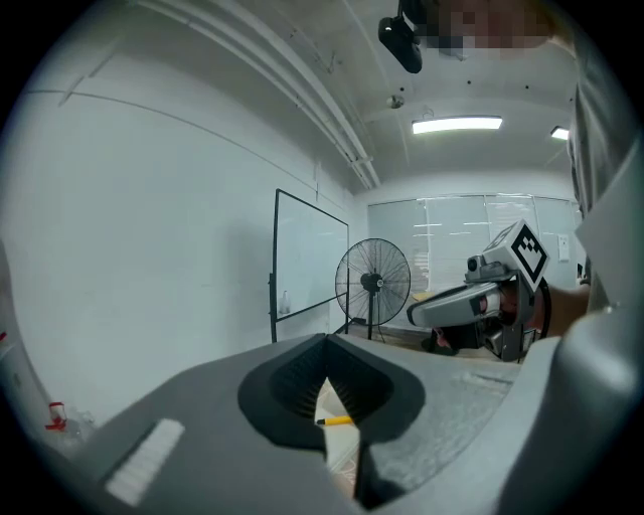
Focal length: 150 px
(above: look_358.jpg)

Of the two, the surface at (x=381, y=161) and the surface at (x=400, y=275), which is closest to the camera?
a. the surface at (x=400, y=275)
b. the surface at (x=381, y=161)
a
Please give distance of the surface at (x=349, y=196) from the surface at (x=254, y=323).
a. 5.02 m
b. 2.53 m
b
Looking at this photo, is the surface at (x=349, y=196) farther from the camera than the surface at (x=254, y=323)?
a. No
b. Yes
b
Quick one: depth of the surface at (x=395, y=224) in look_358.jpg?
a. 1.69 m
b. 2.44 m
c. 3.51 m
b
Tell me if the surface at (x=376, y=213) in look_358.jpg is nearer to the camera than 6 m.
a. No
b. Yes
b
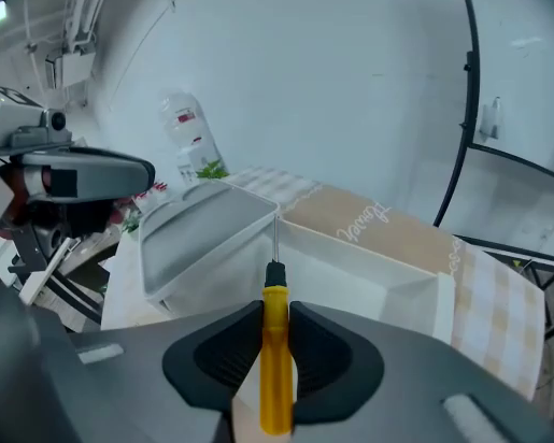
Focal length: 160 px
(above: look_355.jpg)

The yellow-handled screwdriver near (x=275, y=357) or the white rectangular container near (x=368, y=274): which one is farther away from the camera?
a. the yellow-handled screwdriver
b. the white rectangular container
b
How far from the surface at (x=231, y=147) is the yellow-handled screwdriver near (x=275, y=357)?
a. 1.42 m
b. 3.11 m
a
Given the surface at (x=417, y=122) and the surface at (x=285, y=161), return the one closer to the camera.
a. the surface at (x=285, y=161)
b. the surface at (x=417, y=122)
b
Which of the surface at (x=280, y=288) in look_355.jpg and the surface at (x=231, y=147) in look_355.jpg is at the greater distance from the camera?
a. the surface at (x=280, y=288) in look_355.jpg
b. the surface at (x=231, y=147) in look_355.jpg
b
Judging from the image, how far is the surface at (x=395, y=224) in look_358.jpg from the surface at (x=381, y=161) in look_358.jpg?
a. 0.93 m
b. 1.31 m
b
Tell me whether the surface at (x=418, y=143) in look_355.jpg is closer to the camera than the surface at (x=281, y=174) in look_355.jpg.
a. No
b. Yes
a
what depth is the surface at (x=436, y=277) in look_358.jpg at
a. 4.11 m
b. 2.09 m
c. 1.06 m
b
